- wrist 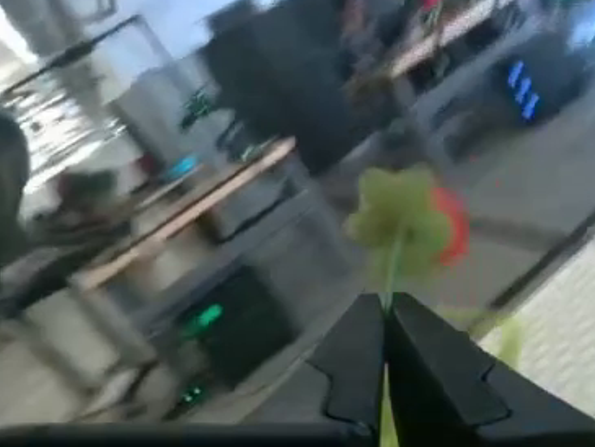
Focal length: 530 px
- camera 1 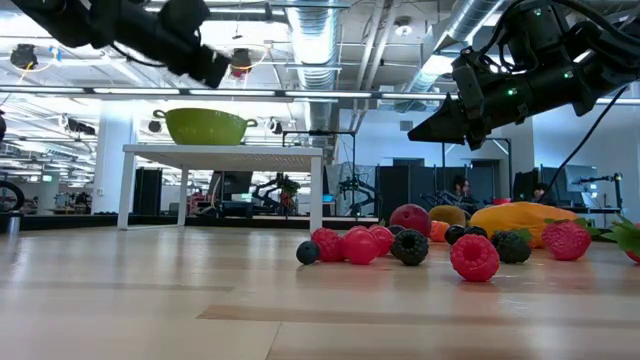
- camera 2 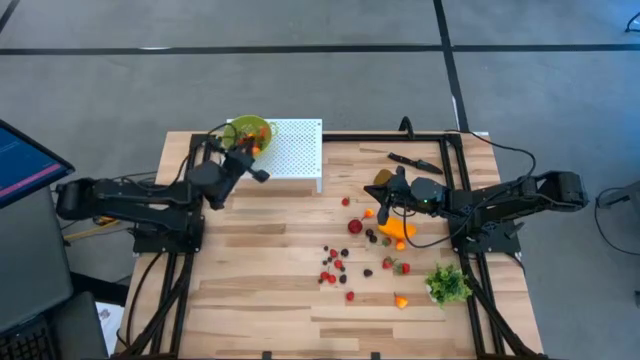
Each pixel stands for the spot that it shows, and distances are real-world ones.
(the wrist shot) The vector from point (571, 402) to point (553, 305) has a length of 7 cm.
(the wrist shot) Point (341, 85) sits 364 cm from the camera.
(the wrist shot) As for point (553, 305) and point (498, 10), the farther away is point (498, 10).
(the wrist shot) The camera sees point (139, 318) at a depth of 295 cm.
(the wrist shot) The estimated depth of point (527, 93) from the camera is 354 cm.
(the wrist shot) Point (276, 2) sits 362 cm from the camera.
